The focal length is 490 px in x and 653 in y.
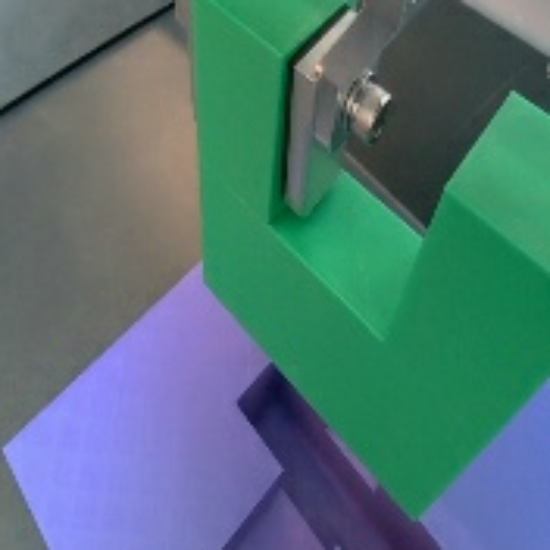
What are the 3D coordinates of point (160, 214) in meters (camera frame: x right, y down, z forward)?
(-0.087, -0.035, 0.365)

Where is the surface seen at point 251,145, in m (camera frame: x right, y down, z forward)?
(-0.006, -0.026, 0.130)

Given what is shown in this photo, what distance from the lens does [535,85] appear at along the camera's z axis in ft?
1.001

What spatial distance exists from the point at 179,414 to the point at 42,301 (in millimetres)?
143

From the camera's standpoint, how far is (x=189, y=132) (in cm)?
40.3

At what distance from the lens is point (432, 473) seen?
5.92 inches

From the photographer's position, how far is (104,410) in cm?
24.3

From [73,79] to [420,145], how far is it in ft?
0.991

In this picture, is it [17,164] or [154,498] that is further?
[17,164]

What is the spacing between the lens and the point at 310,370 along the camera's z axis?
6.71 inches

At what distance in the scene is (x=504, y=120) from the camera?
104mm

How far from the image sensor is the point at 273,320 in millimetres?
171

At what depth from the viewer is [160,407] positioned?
0.247 m

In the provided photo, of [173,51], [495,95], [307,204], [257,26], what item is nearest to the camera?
[257,26]

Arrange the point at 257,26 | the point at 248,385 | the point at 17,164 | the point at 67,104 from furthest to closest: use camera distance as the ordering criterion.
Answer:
the point at 67,104, the point at 17,164, the point at 248,385, the point at 257,26

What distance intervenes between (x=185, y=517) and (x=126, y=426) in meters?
0.045

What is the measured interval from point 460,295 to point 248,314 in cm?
9.1

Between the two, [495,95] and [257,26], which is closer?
[257,26]

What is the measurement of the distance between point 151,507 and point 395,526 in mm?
120

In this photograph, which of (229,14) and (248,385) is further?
(248,385)

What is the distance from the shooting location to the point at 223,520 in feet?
0.745

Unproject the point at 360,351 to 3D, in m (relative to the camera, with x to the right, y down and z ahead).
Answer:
(0.024, 0.016, 0.143)
